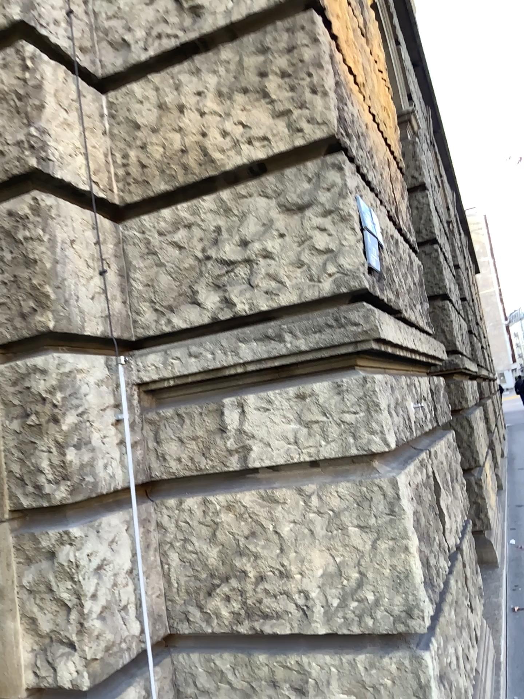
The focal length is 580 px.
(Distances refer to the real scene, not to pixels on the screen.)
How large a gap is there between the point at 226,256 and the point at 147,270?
0.32 metres

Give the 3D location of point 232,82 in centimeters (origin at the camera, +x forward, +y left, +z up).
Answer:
(201, 10, 90)

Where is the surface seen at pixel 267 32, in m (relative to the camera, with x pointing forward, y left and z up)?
(1.96, -0.02, 1.04)

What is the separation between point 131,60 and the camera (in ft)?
7.13

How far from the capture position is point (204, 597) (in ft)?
6.33

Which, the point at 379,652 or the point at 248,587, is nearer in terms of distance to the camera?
the point at 379,652

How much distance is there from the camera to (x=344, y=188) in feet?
6.11

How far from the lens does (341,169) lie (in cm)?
188

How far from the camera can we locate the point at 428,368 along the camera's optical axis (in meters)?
2.74

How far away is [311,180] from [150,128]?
67 cm

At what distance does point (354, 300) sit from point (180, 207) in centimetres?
72

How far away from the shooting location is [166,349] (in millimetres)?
2025

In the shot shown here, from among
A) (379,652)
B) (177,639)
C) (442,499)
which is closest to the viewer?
(379,652)

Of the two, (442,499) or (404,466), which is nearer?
(404,466)

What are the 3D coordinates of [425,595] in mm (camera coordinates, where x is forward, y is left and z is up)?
(2074, -589, -903)

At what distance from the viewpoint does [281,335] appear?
1.85 m

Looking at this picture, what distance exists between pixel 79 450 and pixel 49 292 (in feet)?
1.61

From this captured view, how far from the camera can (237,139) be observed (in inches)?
78.2

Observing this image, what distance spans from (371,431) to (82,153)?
137 centimetres

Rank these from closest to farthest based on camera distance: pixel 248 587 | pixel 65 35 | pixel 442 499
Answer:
pixel 248 587 < pixel 65 35 < pixel 442 499

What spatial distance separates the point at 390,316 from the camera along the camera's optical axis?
6.57 ft

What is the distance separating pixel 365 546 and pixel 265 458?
0.40 metres

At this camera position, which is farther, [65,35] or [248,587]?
[65,35]
